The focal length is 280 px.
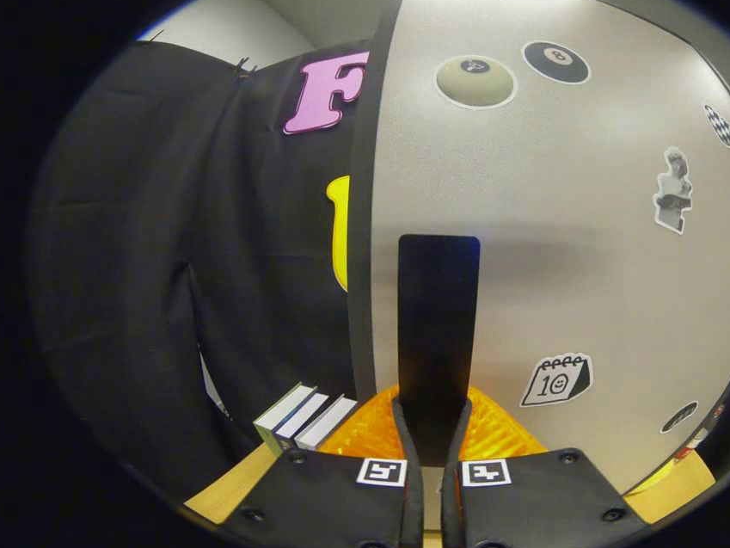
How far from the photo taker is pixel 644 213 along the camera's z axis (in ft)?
0.299

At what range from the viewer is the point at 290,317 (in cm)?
74.4

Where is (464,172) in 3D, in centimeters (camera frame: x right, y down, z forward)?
(4.6, -5.8, 12.4)

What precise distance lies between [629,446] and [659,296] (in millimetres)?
175

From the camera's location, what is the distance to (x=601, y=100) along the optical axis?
86 millimetres

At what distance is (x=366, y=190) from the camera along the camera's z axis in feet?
0.468

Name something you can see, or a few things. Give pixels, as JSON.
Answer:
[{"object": "white room wall", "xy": [224, 26]}, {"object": "black cloth wall", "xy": [164, 237]}]

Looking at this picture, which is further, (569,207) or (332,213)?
(332,213)

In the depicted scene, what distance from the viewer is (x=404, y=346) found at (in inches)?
4.47

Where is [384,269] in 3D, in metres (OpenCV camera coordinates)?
(0.010, -0.003, 0.143)

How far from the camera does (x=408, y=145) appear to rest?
0.132m

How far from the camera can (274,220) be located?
2.385ft

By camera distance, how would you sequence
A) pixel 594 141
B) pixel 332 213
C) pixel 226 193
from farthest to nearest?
pixel 226 193
pixel 332 213
pixel 594 141

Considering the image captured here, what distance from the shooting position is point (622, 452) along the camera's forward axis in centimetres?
11.6

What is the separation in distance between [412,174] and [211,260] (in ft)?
2.736

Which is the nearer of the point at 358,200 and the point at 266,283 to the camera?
the point at 358,200

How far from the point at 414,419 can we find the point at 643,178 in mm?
191

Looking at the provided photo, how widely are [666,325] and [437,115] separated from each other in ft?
0.665
